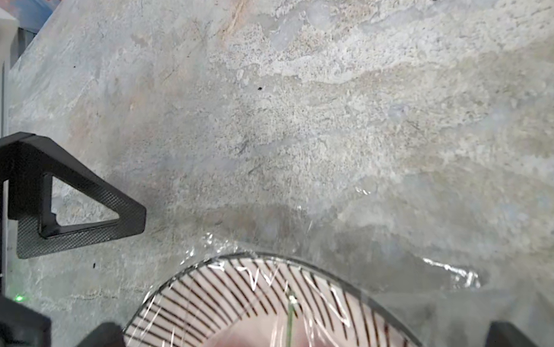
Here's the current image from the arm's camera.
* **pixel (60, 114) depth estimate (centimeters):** 37
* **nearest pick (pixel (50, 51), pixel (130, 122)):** pixel (130, 122)
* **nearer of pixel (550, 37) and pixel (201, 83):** pixel (550, 37)
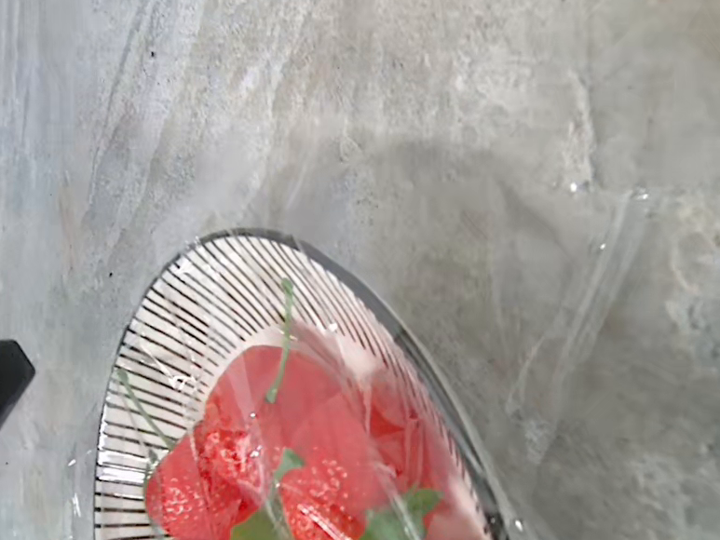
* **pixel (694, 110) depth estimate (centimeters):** 12
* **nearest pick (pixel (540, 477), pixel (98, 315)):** pixel (540, 477)
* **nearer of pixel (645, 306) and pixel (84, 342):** pixel (645, 306)
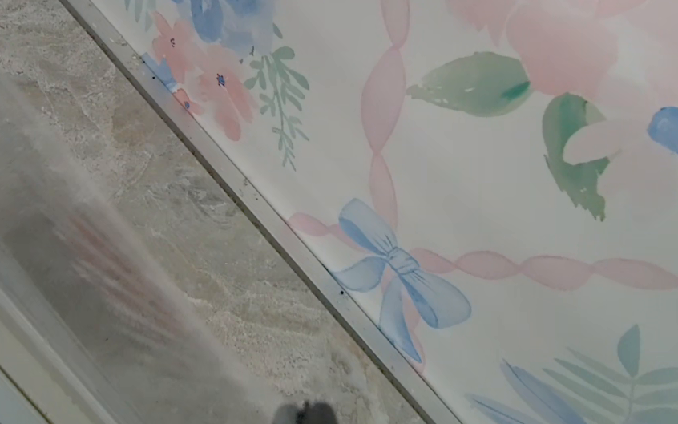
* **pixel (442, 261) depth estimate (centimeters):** 49
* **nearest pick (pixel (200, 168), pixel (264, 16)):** pixel (264, 16)
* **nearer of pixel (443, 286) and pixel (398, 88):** pixel (398, 88)
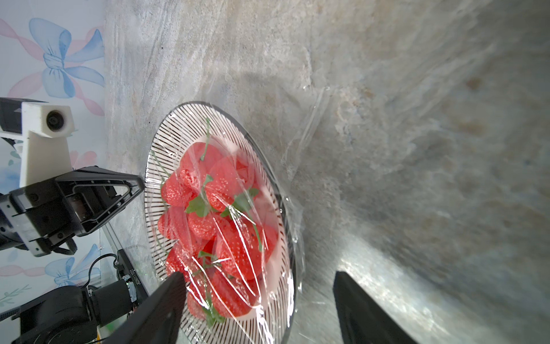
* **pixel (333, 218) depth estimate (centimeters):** 13
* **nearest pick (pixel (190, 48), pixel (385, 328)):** pixel (385, 328)
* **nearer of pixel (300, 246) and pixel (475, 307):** pixel (475, 307)
